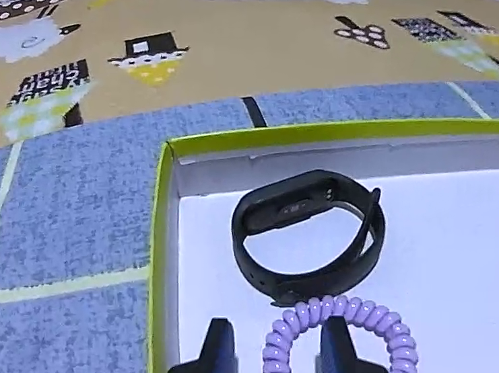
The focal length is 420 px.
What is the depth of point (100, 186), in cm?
20.3
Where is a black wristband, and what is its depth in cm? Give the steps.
Location: (286, 202)
Endpoints: (234, 254), (384, 218)
Apparent span = √((384 − 234)² + (254 − 218)²) = 154 px
Physical span ≈ 6.2 cm
Depth = focal length × physical span ÷ apparent span = 420 × 6.2 ÷ 154 = 16.9 cm
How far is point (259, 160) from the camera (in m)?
0.190
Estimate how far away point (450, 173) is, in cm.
21.2
